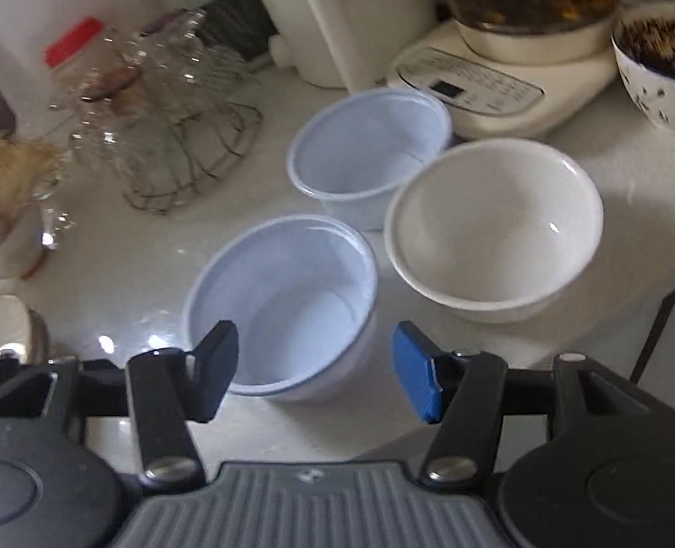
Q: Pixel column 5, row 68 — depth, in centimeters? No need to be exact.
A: Approx. 51 centimeters
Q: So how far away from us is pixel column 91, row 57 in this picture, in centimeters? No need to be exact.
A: Approx. 48 centimeters
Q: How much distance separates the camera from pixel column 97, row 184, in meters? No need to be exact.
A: Approx. 0.53 meters
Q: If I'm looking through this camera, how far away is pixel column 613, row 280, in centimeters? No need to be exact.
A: Approx. 24 centimeters
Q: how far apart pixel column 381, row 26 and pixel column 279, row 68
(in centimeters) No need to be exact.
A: Approx. 19 centimeters
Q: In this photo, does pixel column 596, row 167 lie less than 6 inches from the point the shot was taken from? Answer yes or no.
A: No
